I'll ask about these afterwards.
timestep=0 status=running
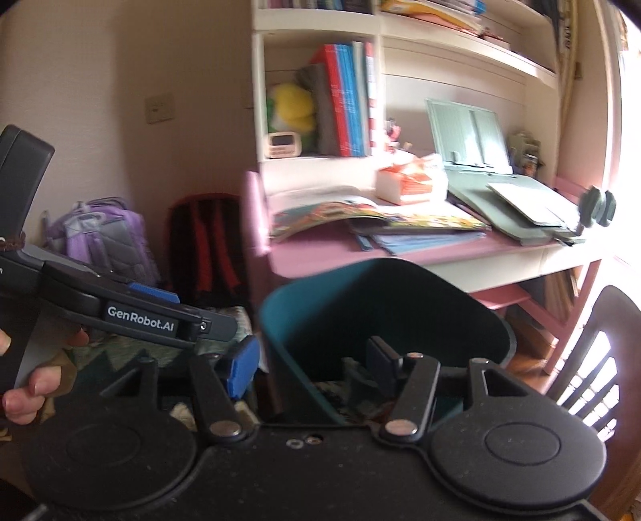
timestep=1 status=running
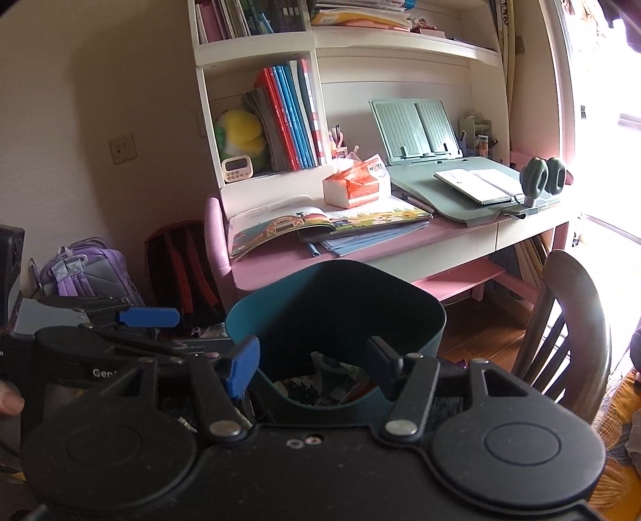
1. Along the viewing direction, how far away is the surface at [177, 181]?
Roughly 85.3 cm.
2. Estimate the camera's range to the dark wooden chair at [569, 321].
The camera is 29.1 cm from the dark wooden chair at [569, 321].
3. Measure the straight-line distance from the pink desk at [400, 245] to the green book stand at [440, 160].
That's roughly 54.8 cm.
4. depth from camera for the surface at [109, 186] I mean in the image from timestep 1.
That's 78.1 cm.
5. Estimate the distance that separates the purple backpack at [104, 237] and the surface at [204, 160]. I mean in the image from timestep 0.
Roughly 37.1 cm in a straight line.
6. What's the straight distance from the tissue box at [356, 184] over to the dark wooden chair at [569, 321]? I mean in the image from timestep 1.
That's roughly 47.7 cm.
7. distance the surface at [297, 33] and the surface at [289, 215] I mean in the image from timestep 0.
roughly 48.0 cm
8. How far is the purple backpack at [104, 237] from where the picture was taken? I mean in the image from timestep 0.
I'd estimate 65.8 cm.
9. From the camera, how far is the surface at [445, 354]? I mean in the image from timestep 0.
Its depth is about 35.7 cm.
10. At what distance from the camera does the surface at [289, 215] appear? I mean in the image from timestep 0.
50.7 cm from the camera.
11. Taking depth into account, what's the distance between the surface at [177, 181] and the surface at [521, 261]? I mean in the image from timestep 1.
Straight line: 142.9 cm.
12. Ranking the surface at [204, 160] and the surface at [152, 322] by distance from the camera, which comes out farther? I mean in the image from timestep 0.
It's the surface at [204, 160].
